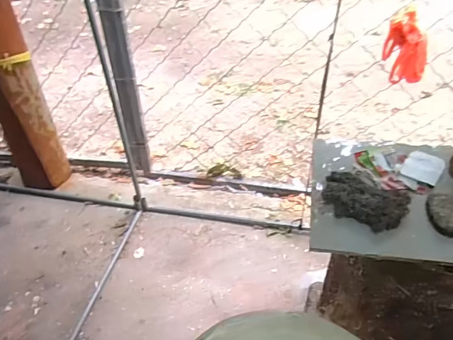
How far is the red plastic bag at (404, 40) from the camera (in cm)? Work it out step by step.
Edge pixels: (408, 6), (408, 83)
Real size ≈ 32.1 cm
Size in pixels = 83 - 6 = 77 px
Focal length ≈ 380 px
Depth = focal length · real size / size in pixels = 380 · 32.1 / 77 = 158.4 cm
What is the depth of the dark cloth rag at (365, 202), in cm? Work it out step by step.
Edge pixels: (325, 179), (409, 211)
Real size ≈ 17.9 cm
Size in pixels = √((409 - 325)² + (211 - 179)²) = 90 px
Depth = focal length · real size / size in pixels = 380 · 17.9 / 90 = 75.6 cm
